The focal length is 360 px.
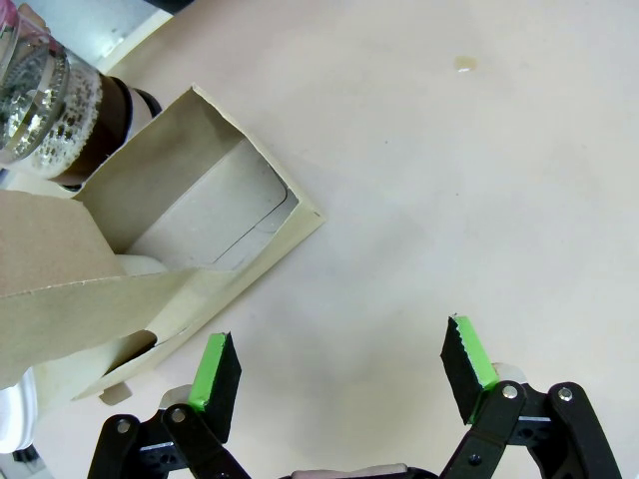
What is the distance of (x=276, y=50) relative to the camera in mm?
256

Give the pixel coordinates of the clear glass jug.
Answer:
(39, 90)

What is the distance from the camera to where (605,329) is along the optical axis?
0.680 feet

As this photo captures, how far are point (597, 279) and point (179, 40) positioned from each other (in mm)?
395

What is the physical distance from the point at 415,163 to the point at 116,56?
1636 mm

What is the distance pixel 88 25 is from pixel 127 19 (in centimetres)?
28.1

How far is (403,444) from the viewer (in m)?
0.226

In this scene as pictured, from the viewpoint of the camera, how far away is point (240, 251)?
25.0 centimetres

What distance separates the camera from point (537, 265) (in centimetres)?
22.0

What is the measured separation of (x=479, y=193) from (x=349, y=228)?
0.093 metres

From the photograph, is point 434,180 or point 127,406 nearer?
point 434,180

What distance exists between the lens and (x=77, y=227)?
14.5 centimetres

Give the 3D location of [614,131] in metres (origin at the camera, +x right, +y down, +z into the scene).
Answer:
(0.239, -0.092, 0.213)

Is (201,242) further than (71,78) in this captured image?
Yes

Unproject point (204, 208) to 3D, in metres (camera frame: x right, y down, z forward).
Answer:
(-0.085, -0.027, 0.256)

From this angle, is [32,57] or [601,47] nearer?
[32,57]

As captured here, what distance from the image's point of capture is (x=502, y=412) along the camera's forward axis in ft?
0.257

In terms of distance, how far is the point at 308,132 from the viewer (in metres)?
0.248
